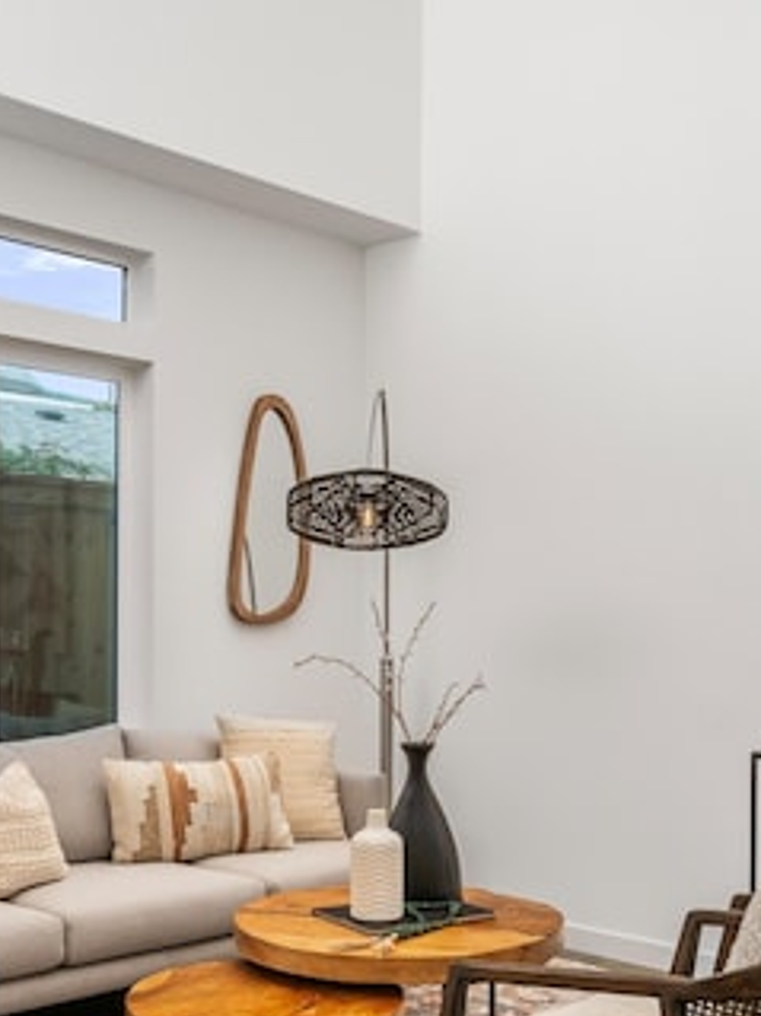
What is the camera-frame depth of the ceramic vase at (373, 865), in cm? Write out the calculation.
Edge pixels: (376, 807), (376, 923)
True span parallel to the image plane ≈ 28.1 cm
Apparent span = 923 − 807 = 116 px
Focal length ≈ 1280 px
Depth = focal length × true span / apparent span = 1280 × 28.1 / 116 = 310.1 cm
